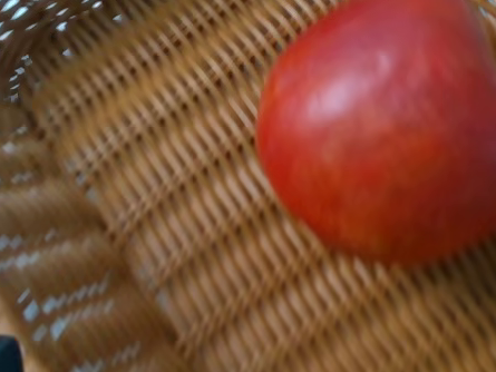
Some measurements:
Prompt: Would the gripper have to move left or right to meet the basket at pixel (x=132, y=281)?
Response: left

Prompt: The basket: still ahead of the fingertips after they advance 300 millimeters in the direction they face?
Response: nope

